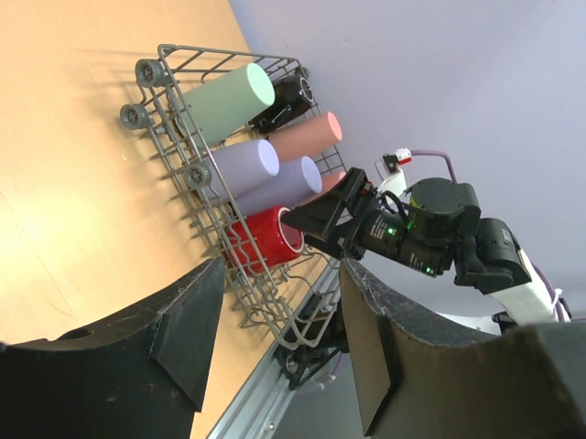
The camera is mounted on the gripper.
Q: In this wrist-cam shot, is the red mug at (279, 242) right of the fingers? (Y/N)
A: N
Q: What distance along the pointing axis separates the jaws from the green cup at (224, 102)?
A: 34.0 cm
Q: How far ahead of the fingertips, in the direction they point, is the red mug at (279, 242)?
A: 20.5 cm
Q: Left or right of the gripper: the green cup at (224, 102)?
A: left
